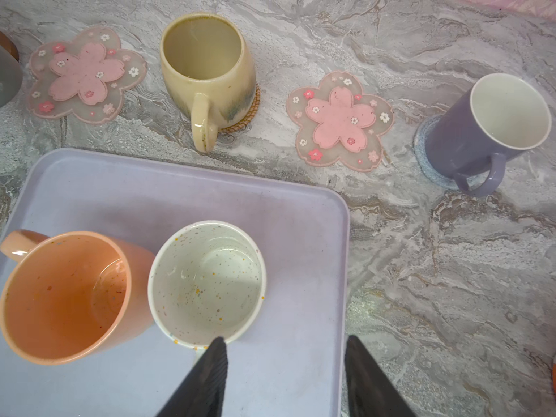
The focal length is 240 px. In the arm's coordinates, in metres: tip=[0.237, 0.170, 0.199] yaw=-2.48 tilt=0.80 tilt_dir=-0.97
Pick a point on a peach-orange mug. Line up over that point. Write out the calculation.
Peach-orange mug: pixel (62, 297)
Where the gripper would land: (274, 320)
Error right in the picture ≈ -0.193 m
Error up in the picture ≈ 0.021 m
Picture right, in the arm's axes = (cos(yaw), sin(yaw)) = (cos(-2.48), sin(-2.48)) = (-0.789, -0.614)
Picture up, in the arm's axes = (-sin(yaw), cos(yaw)) = (0.614, -0.789)
Move = error right * picture right + error up * picture up = -0.193 * (-0.789, -0.614) + 0.021 * (0.614, -0.789) = (0.165, 0.102) m
Goal = tip + move = (0.237, 0.170) + (0.165, 0.102) = (0.402, 0.272) m
Length of the move = sqrt(0.165^2 + 0.102^2) = 0.194 m
Lined up already (within 0.02 m)? 0.194 >= 0.02, so no
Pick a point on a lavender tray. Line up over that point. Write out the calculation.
Lavender tray: pixel (293, 395)
Where the gripper would land: (274, 320)
Error right in the picture ≈ 0.020 m
Error up in the picture ≈ -0.067 m
Picture right, in the arm's axes = (cos(yaw), sin(yaw)) = (cos(-2.48), sin(-2.48)) = (-0.789, -0.614)
Picture up, in the arm's axes = (-sin(yaw), cos(yaw)) = (0.614, -0.789)
Move = error right * picture right + error up * picture up = 0.020 * (-0.789, -0.614) + (-0.067) * (0.614, -0.789) = (-0.057, 0.041) m
Goal = tip + move = (0.237, 0.170) + (-0.057, 0.041) = (0.180, 0.211) m
Length of the move = sqrt((-0.057)^2 + 0.041^2) = 0.070 m
Lined up already (within 0.02 m)? 0.070 >= 0.02, so no
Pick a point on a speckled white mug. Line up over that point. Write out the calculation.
Speckled white mug: pixel (208, 282)
Where the gripper would land: (274, 320)
Error right in the picture ≈ -0.075 m
Error up in the picture ≈ 0.038 m
Picture right, in the arm's axes = (cos(yaw), sin(yaw)) = (cos(-2.48), sin(-2.48)) = (-0.789, -0.614)
Picture up, in the arm's axes = (-sin(yaw), cos(yaw)) = (0.614, -0.789)
Move = error right * picture right + error up * picture up = -0.075 * (-0.789, -0.614) + 0.038 * (0.614, -0.789) = (0.083, 0.016) m
Goal = tip + move = (0.237, 0.170) + (0.083, 0.016) = (0.320, 0.186) m
Length of the move = sqrt(0.083^2 + 0.016^2) = 0.085 m
Lined up already (within 0.02 m)? 0.085 >= 0.02, so no
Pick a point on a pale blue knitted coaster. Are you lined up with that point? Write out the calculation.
Pale blue knitted coaster: pixel (424, 162)
Where the gripper would land: (274, 320)
Error right in the picture ≈ 0.201 m
Error up in the picture ≈ 0.188 m
Picture right, in the arm's axes = (cos(yaw), sin(yaw)) = (cos(-2.48), sin(-2.48)) = (-0.789, -0.614)
Picture up, in the arm's axes = (-sin(yaw), cos(yaw)) = (0.614, -0.789)
Move = error right * picture right + error up * picture up = 0.201 * (-0.789, -0.614) + 0.188 * (0.614, -0.789) = (-0.043, -0.272) m
Goal = tip + move = (0.237, 0.170) + (-0.043, -0.272) = (0.194, -0.102) m
Length of the move = sqrt((-0.043)^2 + (-0.272)^2) = 0.275 m
Lined up (within 0.02 m)? 0.275 >= 0.02, so no
